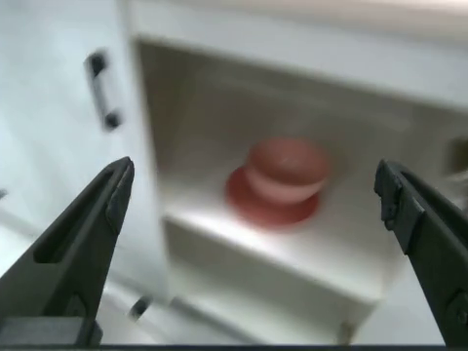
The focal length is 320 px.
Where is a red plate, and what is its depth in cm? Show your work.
Position in the image: (267, 214)
Endpoints: (227, 188), (309, 217)
Size in pixels = √((309 - 227)² + (217 - 188)²) = 87 px
Real size ≈ 14.4 cm
Distance = focal length · real size / size in pixels = 320 · 14.4 / 87 = 53.0 cm
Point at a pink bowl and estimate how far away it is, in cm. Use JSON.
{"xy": [287, 167], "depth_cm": 58.1}
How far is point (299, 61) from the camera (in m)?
0.263
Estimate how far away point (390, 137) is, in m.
0.667
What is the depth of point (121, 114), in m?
0.412
